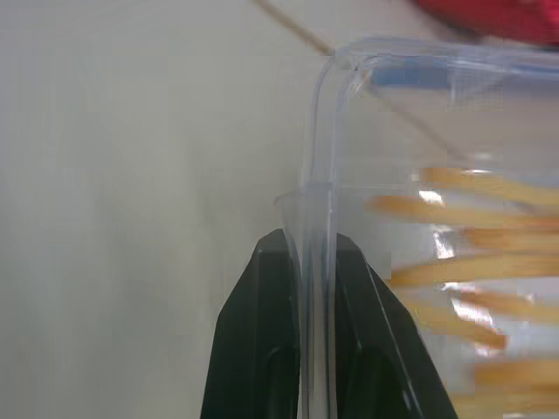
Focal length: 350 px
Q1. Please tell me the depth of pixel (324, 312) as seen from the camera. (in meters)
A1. approx. 0.075 m

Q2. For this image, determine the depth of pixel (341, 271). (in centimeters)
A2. approx. 7.3 cm

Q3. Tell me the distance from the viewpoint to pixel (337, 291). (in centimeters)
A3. approx. 7.1 cm

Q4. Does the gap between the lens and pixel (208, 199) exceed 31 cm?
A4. no

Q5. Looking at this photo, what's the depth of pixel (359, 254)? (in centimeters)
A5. approx. 7.8 cm

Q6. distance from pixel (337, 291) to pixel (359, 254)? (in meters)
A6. approx. 0.012 m

